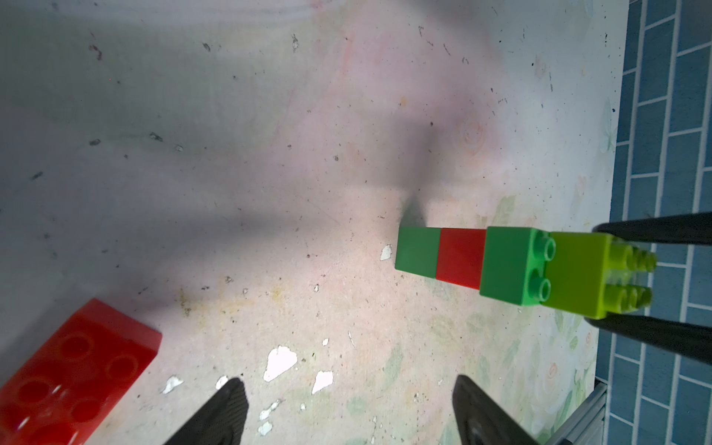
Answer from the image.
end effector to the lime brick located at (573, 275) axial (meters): 0.028
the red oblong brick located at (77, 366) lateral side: left
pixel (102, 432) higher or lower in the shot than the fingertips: lower
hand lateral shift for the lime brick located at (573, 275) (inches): right by 3.9
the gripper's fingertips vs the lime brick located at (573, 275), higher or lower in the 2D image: lower
